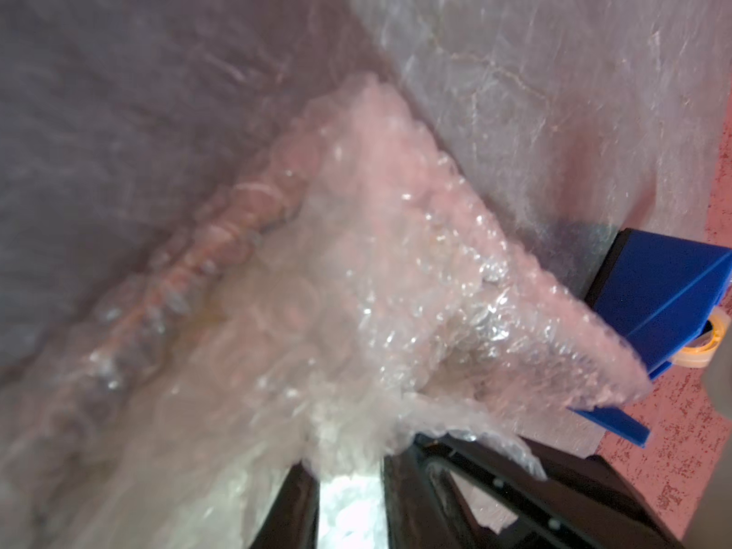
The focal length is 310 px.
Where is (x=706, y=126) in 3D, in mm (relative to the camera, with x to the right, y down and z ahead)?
(366, -150, 344)

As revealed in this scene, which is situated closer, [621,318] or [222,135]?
[222,135]

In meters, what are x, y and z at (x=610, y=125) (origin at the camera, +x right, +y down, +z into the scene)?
(0.148, -0.085, 0.192)

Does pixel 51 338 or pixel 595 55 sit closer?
pixel 51 338

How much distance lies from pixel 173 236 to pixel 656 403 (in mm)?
866

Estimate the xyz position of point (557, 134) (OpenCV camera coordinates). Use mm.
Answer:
(95, -65, 156)

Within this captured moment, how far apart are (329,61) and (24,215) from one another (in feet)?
0.227

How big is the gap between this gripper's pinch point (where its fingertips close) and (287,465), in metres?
0.025

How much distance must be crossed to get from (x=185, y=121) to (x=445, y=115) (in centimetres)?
8.1

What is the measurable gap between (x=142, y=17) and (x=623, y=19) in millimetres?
218

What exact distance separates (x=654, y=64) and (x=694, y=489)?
0.710 m

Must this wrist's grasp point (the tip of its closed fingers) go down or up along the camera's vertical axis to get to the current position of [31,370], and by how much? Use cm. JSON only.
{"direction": "up", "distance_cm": 3.2}

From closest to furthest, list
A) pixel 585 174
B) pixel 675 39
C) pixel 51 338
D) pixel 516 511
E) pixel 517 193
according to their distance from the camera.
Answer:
1. pixel 51 338
2. pixel 516 511
3. pixel 517 193
4. pixel 585 174
5. pixel 675 39

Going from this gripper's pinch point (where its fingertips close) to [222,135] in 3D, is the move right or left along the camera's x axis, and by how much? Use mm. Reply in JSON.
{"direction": "left", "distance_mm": 28}

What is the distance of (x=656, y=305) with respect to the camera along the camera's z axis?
0.781 ft

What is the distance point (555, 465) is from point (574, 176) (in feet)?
0.481

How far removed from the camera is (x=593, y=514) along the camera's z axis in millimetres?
93

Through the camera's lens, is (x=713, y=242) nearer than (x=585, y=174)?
No

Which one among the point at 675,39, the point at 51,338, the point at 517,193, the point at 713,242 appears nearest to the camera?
the point at 51,338

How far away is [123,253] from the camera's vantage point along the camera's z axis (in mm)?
62

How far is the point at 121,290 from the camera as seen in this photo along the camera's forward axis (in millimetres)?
64

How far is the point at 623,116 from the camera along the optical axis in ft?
0.657

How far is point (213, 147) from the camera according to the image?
66mm

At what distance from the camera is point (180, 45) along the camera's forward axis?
5.7 centimetres

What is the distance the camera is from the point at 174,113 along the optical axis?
0.060 meters

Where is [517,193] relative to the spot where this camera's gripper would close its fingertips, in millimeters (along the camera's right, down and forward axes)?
(76, -86, 54)

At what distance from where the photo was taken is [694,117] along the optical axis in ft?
0.989
